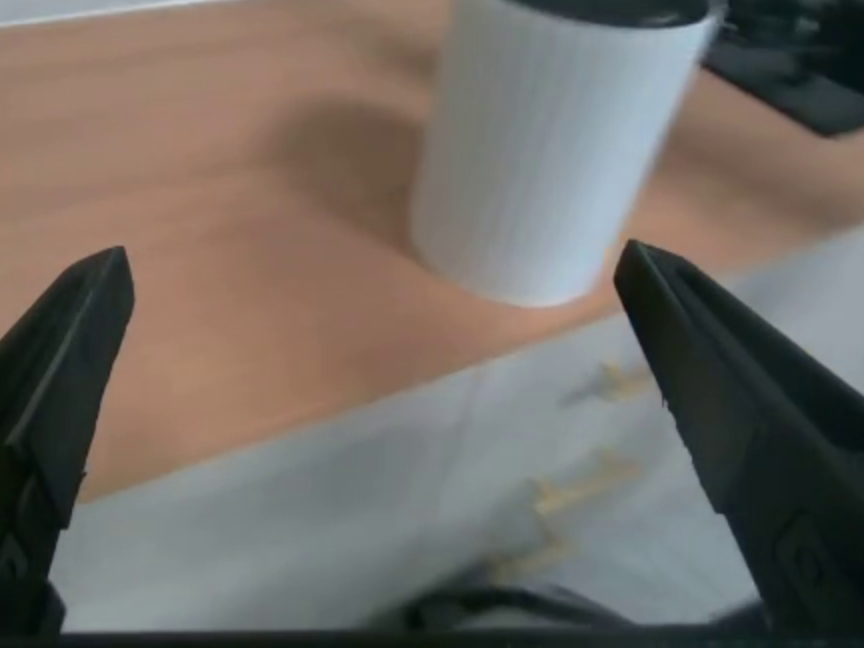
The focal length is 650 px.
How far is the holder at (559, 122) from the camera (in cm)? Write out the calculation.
Real size: about 13.6 cm
Endpoints: (442, 65), (651, 166)
Size in pixels = sqrt((651 - 442)^2 + (166 - 65)^2) = 232 px
Distance = focal length * real size / size in pixels = 650 * 13.6 / 232 = 38.1 cm
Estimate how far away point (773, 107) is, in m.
0.699
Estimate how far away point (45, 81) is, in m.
0.589
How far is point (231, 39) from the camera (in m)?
0.681
